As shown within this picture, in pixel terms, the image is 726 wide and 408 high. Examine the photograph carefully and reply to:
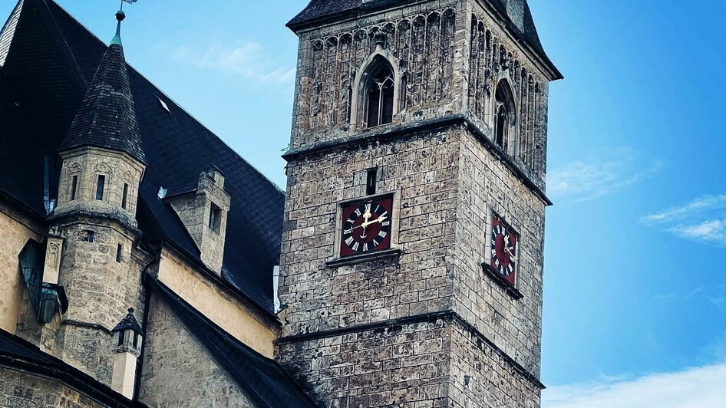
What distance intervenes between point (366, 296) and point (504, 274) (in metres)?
3.73

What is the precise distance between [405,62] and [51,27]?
28.4 ft

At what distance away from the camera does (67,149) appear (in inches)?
1623

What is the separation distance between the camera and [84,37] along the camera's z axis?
155ft

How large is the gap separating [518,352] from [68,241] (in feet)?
39.4

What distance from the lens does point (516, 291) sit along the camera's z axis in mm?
46781

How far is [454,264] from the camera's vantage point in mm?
44219

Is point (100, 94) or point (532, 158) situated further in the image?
point (532, 158)

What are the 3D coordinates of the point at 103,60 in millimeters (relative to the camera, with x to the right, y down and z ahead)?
(-5744, -3182, 42469)

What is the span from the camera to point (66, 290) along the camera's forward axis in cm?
4003

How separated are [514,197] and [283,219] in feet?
19.9

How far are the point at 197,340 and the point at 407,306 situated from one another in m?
5.52

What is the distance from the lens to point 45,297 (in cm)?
3969

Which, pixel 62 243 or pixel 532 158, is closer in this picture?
pixel 62 243

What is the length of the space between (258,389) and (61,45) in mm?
9700

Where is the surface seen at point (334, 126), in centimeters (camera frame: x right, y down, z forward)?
(-70, -194, 4788)

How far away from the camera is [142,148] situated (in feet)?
147

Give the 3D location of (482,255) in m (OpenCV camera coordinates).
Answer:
(2.84, 1.21, 45.62)

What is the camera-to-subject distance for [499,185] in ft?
155

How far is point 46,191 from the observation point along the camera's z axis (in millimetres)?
41812
